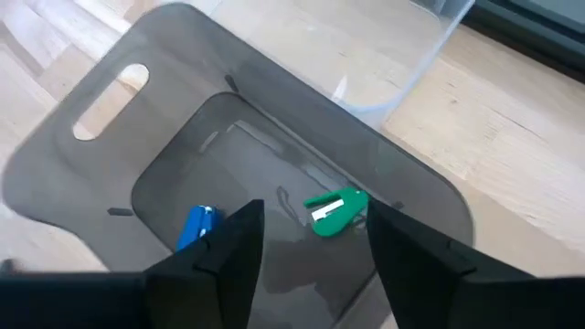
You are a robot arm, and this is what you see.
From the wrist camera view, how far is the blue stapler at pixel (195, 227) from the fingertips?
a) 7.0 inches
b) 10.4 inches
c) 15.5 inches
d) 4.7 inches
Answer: d)
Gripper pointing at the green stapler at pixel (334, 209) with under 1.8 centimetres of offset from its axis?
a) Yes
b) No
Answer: b)
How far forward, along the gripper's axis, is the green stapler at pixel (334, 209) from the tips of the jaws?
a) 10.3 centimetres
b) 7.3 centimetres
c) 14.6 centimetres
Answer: b)
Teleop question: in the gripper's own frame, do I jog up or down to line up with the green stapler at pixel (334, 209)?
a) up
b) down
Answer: b)
